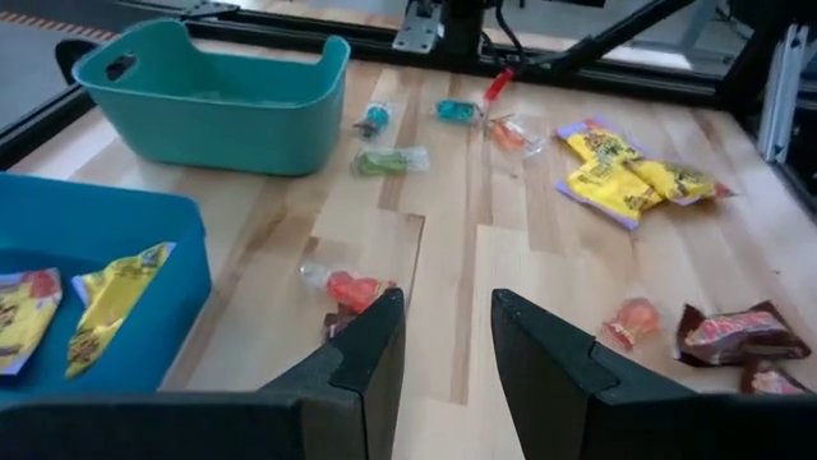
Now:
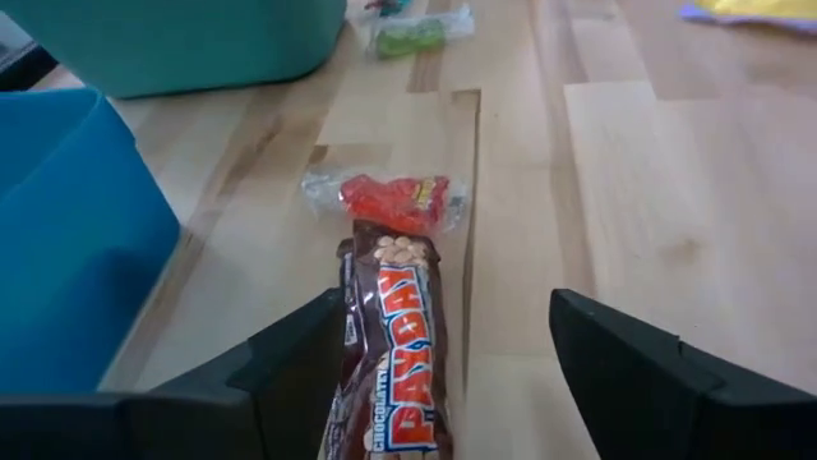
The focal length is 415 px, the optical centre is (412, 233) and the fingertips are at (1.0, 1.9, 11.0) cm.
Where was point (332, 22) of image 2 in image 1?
[331, 141]
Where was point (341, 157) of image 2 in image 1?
[327, 250]
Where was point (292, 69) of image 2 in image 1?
[297, 169]
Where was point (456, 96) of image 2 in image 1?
[409, 218]
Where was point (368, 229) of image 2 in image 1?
[346, 312]
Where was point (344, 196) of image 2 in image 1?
[330, 284]
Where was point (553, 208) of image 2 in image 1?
[455, 313]
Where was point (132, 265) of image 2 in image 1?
[187, 310]
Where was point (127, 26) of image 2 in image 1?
[185, 124]
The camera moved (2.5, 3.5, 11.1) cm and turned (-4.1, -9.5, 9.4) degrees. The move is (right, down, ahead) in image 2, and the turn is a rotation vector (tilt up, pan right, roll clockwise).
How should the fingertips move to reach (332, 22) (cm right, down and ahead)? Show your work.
Same point in image 1: (331, 141)
Lens distortion: small
Without the rotation = (331, 141) rotated by (4.1, 9.5, -9.4) degrees = (384, 121)
Parallax in y = 121 - 22 = 99 px
Pixels from centre = 121 - 233 = -112 px
Depth = (focal length * move down - pixels from centre * move ahead) / parallax = (415 * 3.5 - (-112) * 11.1) / 99 = (1452.5 - (-1243.2)) / 99 = 2695.7 / 99 = 27.2 cm
Right of the camera ~ -5.3 cm
Down from the camera ~ -14.0 cm
From the fingertips = (right, down, depth) - fingertips = (-5.3, -14.0, 27.2) - (1.0, 1.9, 11.0) = (-6.3, -15.9, 16.2) cm
Would the fingertips close on that exact spot? no
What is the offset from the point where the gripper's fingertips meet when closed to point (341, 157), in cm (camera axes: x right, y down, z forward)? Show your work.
Same point in image 1: (327, 250)
Lens distortion: small
Without the rotation = (327, 250) rotated by (4.1, 9.5, -9.4) degrees = (398, 228)
Parallax in y = 228 - 157 = 71 px
Pixels from centre = 228 - 233 = -5 px
Depth = (focal length * move down - pixels from centre * move ahead) / parallax = (415 * 3.5 - (-5) * 11.1) / 71 = (1452.5 - (-55.5)) / 71 = 1508 / 71 = 21.2 cm
Right of the camera = (x - centre x) * depth / focal length = (341 - 412) * 21.2 / 415 = -3.6 cm
Down from the camera = (y - centre y) * depth / focal length = (157 - 233) * 21.2 / 415 = -3.9 cm
From the fingertips = (right, down, depth) - fingertips = (-3.6, -3.9, 21.2) - (1.0, 1.9, 11.0) = (-4.6, -5.8, 10.2) cm
Would the fingertips close on that exact spot? no
